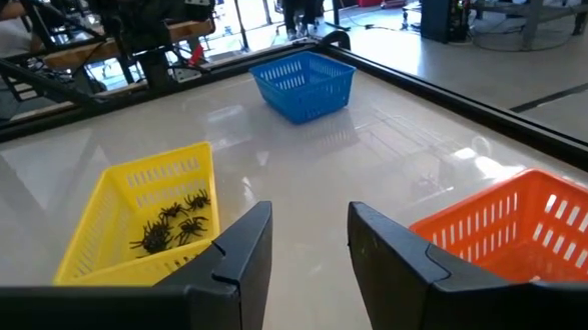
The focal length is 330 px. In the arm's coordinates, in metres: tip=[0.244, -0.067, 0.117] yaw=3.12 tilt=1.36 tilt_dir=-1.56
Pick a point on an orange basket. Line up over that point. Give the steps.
Orange basket: at (529, 227)
Where the gripper would land: below the picture
Gap right in the picture ≈ 0.147 m
Gap up in the picture ≈ 0.090 m
Picture right, in the arm's axes = (cos(yaw), sin(yaw)) = (cos(3.12), sin(3.12)) = (-1.000, 0.022)
Picture up, in the arm's axes = (-sin(yaw), cos(yaw)) = (-0.022, -1.000)
Move = gap right · picture right + gap up · picture up = 0.147 · (-1.000, 0.022) + 0.090 · (-0.022, -1.000) = (-0.149, -0.087) m
New position = tip + move = (0.244, -0.067) + (-0.149, -0.087) = (0.095, -0.154) m
Distance to move = √((-0.149)² + (-0.087)²) = 0.173 m
Lined up already (within 0.02 m)? 0.173 ≥ 0.02, so no
